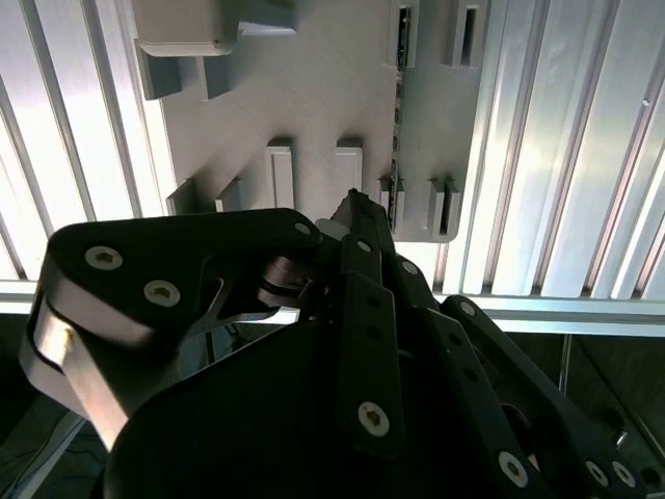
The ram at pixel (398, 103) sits 0.253 meters from the camera.
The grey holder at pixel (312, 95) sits 0.266 meters from the camera.
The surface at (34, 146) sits 0.300 meters from the camera.
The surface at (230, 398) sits 0.068 meters from the camera.
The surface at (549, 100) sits 0.264 meters from the camera.
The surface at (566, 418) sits 0.089 meters from the camera.
